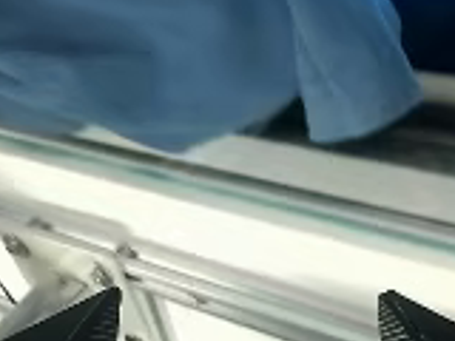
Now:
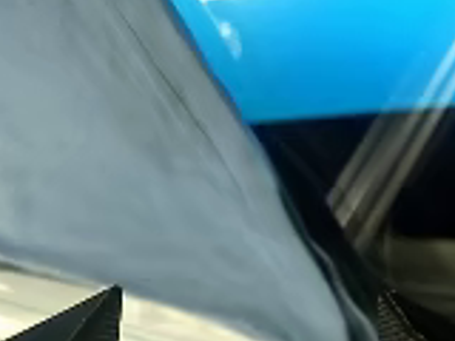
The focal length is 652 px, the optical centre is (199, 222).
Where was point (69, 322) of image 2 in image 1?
on the gripper
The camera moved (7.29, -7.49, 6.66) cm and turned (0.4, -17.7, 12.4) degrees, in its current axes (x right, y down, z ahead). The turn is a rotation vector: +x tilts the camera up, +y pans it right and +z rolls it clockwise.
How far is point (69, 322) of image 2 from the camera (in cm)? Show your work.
In image 1: it moves with the camera, so can't triangulate
Depth by eye ≈ 14.9 cm
